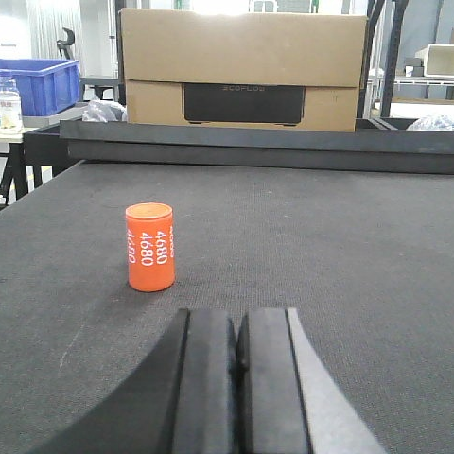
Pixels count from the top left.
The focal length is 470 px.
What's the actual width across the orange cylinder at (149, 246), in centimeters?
4.4 centimeters

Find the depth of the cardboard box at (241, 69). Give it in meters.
0.895 meters

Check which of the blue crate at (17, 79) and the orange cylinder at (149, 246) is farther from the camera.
the blue crate

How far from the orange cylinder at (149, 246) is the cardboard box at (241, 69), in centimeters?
55.4 centimeters

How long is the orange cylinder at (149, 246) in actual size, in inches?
3.4 inches

